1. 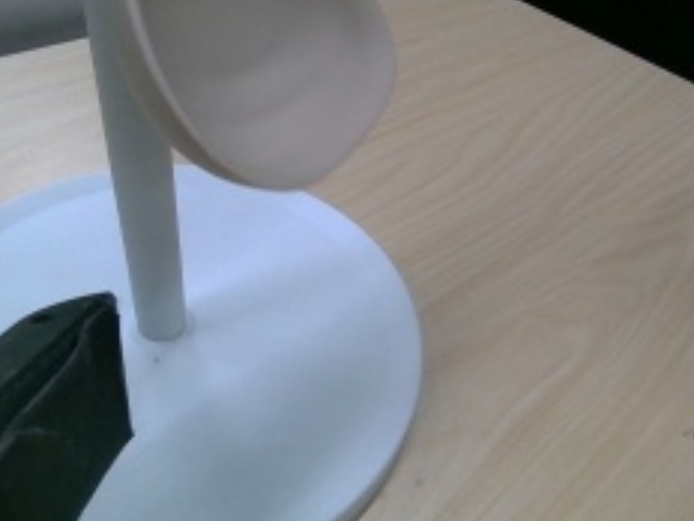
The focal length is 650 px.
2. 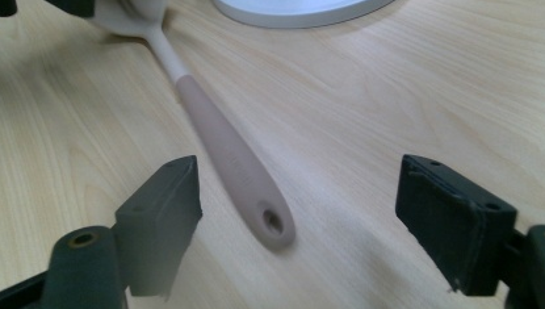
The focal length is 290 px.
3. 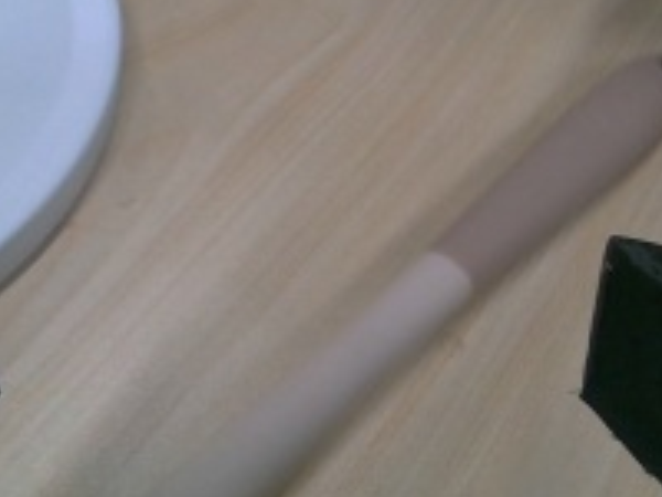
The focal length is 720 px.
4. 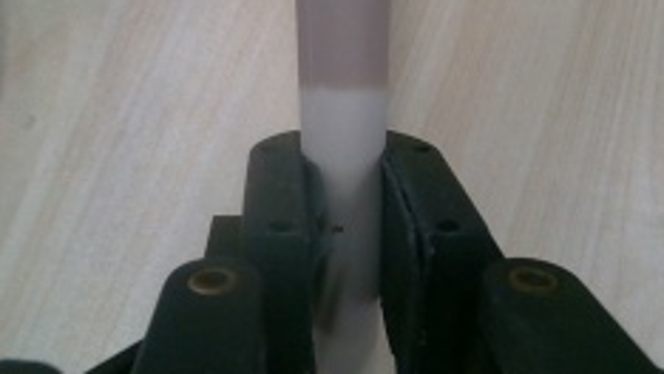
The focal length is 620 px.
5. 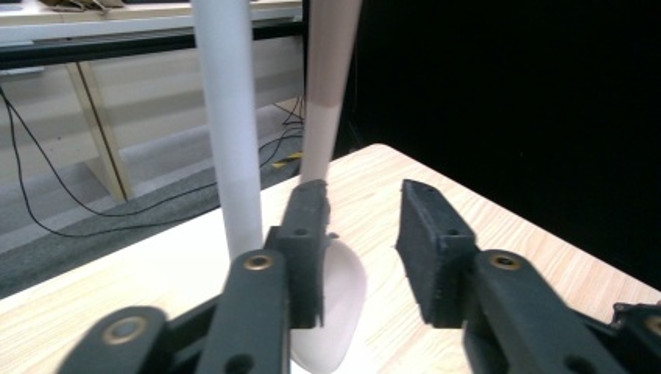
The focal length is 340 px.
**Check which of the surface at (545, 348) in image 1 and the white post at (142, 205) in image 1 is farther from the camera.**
surface at (545, 348) in image 1

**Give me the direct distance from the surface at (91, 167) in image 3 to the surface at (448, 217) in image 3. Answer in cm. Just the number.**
9.5

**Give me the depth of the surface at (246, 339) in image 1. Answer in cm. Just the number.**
25.8

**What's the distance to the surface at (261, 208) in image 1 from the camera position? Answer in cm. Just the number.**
31.5

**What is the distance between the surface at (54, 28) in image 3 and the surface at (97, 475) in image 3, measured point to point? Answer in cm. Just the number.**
11.8

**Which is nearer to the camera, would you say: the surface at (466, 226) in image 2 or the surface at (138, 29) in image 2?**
surface at (466, 226) in image 2

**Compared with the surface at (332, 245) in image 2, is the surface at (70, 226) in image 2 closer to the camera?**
No

